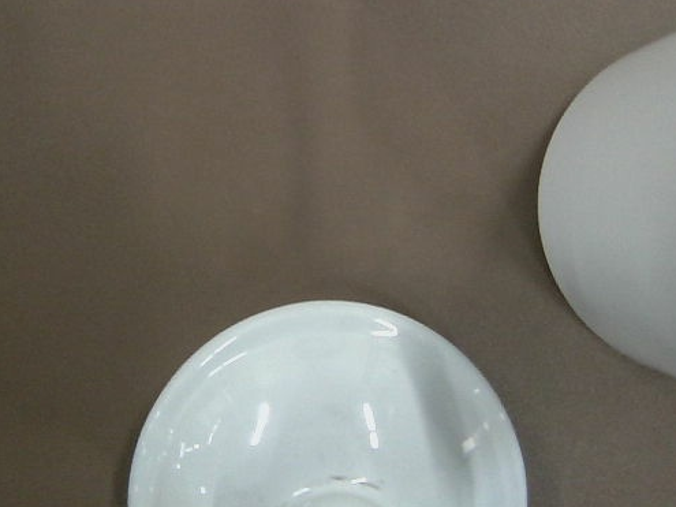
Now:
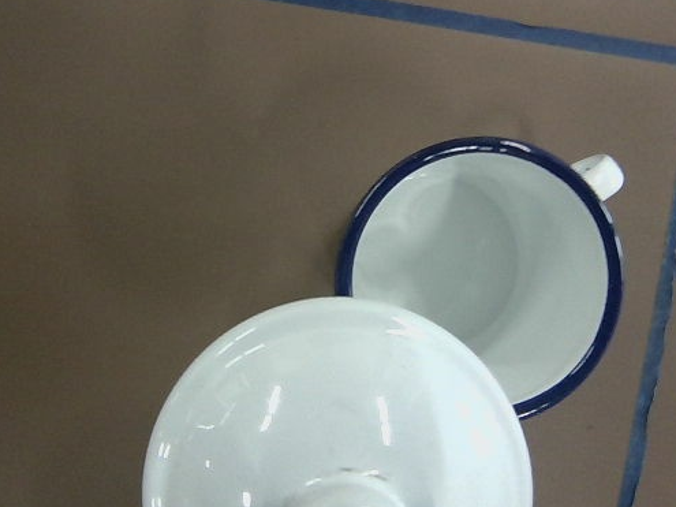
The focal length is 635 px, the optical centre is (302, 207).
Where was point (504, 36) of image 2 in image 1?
out of view
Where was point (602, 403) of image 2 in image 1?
out of view
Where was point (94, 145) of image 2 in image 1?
[66, 59]
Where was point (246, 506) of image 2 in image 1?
moved
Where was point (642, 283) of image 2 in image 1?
out of view
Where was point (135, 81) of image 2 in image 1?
out of view
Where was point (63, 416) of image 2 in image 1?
out of view
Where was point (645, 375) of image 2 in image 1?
out of view
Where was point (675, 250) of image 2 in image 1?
out of view
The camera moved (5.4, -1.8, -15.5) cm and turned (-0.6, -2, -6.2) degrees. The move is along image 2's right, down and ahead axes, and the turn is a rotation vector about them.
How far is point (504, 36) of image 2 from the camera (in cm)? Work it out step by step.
In image 1: out of view, so can't triangulate
Depth by eye ≈ 33.7 cm
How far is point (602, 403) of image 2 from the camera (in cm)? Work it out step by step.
In image 1: out of view, so can't triangulate
Depth by eye ≈ 33.9 cm
